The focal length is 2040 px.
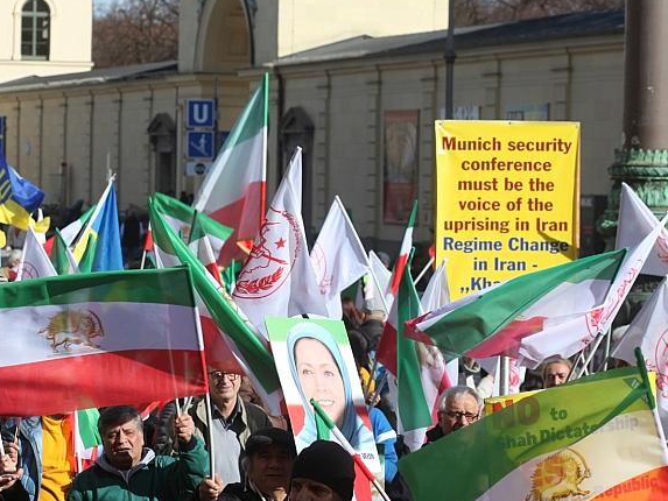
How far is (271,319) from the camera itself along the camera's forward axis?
313 inches

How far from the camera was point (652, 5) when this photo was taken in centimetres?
1278

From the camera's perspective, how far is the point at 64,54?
2940 inches

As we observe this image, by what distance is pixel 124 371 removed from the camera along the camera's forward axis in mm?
7994

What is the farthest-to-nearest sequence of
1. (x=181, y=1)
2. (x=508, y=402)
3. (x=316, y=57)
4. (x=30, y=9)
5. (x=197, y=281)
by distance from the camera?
(x=30, y=9) > (x=181, y=1) > (x=316, y=57) > (x=197, y=281) > (x=508, y=402)

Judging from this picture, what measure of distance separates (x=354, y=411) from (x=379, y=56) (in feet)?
103

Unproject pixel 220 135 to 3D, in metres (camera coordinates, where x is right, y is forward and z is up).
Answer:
(-2.62, 47.35, 2.67)

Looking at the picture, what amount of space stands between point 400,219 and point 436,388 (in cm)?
2831

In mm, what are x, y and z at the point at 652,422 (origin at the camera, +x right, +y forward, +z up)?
(919, 5943, -497)

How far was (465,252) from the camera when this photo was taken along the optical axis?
1166 centimetres

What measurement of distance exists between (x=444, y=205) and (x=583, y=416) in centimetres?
575

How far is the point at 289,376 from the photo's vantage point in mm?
7819

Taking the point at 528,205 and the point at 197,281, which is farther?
the point at 528,205

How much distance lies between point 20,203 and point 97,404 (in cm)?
841

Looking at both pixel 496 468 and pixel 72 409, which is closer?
pixel 496 468

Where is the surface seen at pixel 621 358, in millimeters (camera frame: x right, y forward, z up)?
(1593, 11387, -598)

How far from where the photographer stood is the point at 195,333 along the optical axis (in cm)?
792

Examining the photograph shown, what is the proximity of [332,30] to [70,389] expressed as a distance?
140ft

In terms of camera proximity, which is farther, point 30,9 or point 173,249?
point 30,9

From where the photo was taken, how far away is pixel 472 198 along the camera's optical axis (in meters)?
11.7

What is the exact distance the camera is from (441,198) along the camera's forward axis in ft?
38.5

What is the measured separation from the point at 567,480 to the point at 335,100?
35594 mm

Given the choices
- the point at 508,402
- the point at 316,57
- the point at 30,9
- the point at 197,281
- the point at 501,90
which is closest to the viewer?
the point at 508,402
